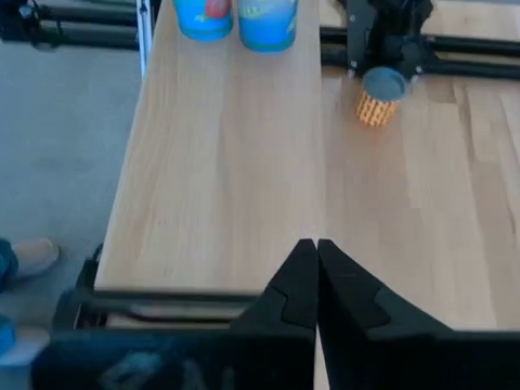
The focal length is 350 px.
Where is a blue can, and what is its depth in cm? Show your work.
Pixel: (265, 15)
Opposite edges: (239, 26), (295, 26)
Apparent size = 295 - 239 = 56 px
Actual size ≈ 6.1 cm
Depth = focal length × actual size / apparent size = 350 × 6.1 / 56 = 38.1 cm
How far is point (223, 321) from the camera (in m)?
0.271
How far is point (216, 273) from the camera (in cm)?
29.9
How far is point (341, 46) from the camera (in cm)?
60.7
